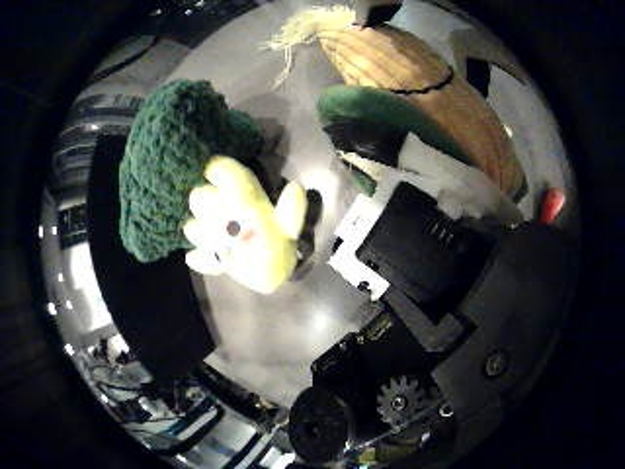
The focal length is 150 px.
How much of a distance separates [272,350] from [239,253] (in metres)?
0.154

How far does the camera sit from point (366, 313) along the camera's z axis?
0.103m

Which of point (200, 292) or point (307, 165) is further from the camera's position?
point (200, 292)

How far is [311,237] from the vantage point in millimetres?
110

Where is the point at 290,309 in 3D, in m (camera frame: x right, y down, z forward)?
(-0.019, 0.073, 0.127)

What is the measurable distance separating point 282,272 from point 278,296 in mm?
59

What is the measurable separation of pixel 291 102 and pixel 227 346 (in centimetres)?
34.2

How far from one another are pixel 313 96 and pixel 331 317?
0.184 meters

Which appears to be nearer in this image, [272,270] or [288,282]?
[272,270]

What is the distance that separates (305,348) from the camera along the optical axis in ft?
0.422

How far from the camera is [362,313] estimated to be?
104 mm

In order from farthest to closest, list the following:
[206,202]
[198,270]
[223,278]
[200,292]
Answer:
1. [200,292]
2. [223,278]
3. [198,270]
4. [206,202]

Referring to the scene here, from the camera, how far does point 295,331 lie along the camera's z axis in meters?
0.129

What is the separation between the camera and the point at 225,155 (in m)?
0.078

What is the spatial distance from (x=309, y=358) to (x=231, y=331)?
120 mm

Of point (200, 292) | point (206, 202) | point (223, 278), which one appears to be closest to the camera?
point (206, 202)

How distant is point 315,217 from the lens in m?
0.107

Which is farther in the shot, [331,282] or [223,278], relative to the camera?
[223,278]

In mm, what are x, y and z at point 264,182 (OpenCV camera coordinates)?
(-38, -40, 116)

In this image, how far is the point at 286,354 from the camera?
140 mm

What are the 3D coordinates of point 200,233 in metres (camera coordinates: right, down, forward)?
(-0.076, 0.002, 0.087)

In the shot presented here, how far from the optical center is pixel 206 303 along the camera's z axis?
0.181m

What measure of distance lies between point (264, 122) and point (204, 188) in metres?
0.080
